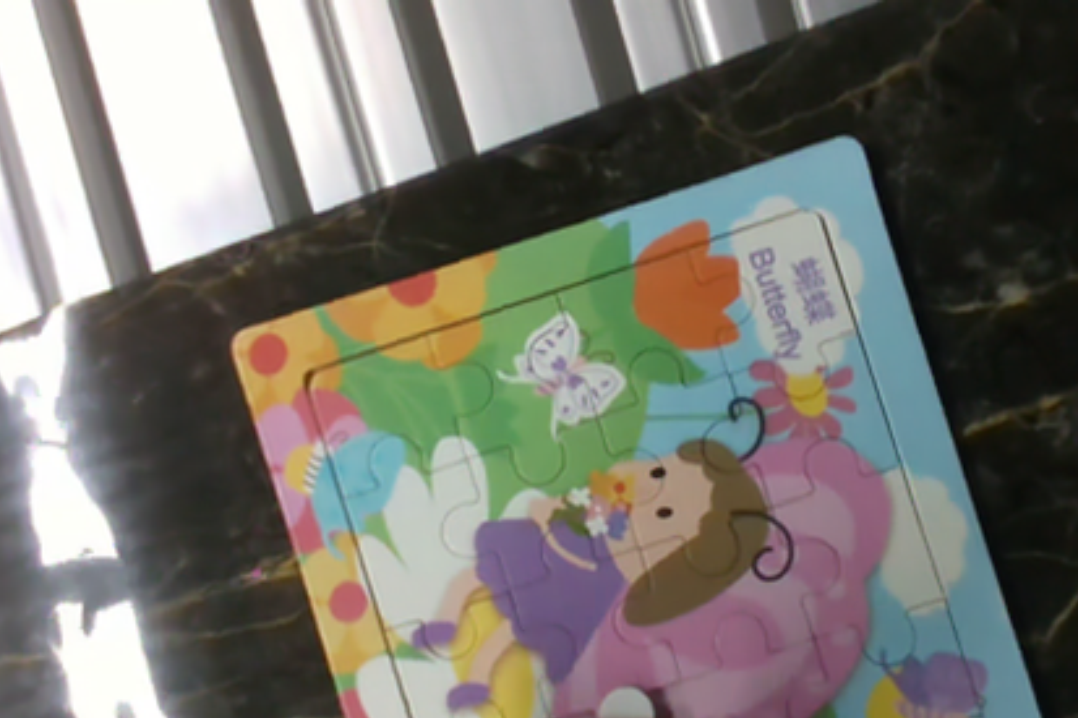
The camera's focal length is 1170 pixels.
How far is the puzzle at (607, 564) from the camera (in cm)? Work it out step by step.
Real size ≈ 14.8 cm
Endpoints: (327, 653), (954, 455)
Size in the image = √((954 - 327)² + (653 - 455)²) = 658 px
Distance = focal length · real size / size in the image = 1170 · 14.8 / 658 = 26.3 cm
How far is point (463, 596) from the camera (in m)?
0.265
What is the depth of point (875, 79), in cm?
26.6
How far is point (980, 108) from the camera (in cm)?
26.5
